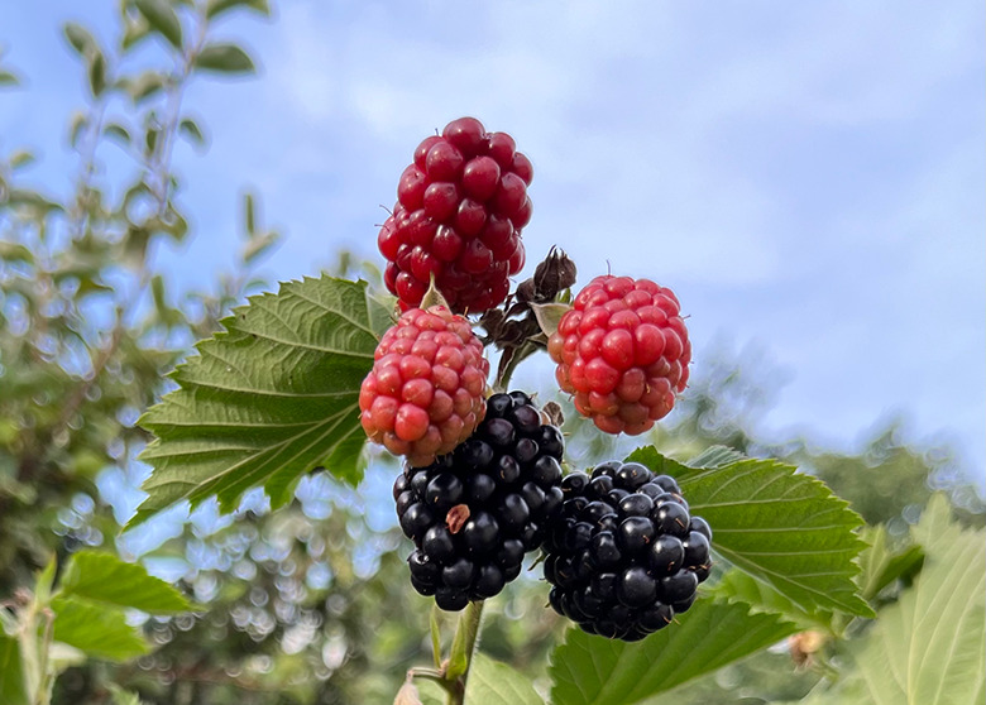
The distance of the pink unripe blackberry at 458,219 from the serrated green leaf at 267,398 is about 37 mm.
A string stretched from point 176,454 to the ripe black blackberry at 482,503 would measure 49 mm.
From the camera's viewpoint, the farther of the serrated green leaf at 267,398 and the ripe black blackberry at 482,503 is the serrated green leaf.
The nearer to the camera, of point 362,315 and point 403,397, is point 403,397.
Of point 527,463 and point 176,454, the one sitting further away is point 176,454.
Measured from the camera, the pink unripe blackberry at 458,219 is 148 mm away.
